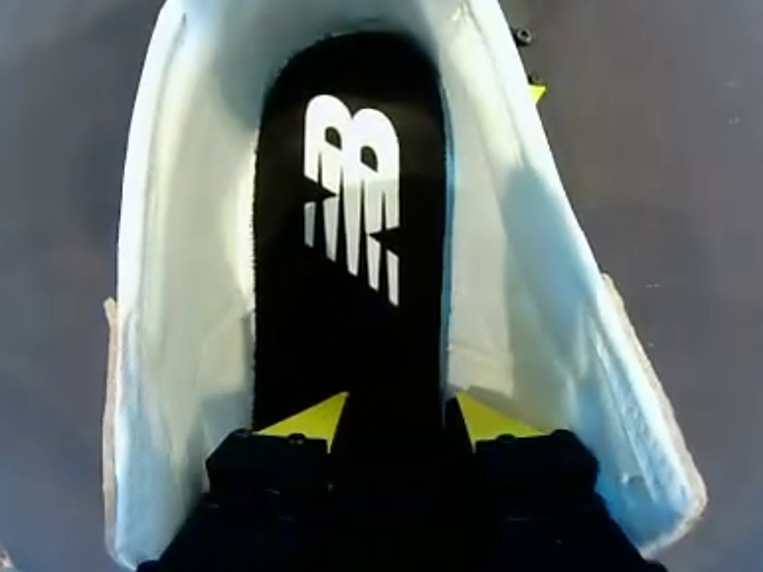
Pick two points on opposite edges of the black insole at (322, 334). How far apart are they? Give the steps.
Physical size ≈ 5.5 cm
Opposite edges: (257, 334), (441, 334)
Size in pixels = 441 − 257 = 184 px
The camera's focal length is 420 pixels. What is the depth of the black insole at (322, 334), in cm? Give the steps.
Distance from the camera = focal length × physical size ÷ size in pixels = 420 × 5.5 ÷ 184 = 12.6 cm
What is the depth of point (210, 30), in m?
0.073
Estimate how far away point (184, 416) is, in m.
0.081
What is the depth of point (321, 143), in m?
0.117
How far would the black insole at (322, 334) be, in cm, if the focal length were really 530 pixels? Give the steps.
Distance from the camera = focal length × physical size ÷ size in pixels = 530 × 5.5 ÷ 184 = 15.8 cm
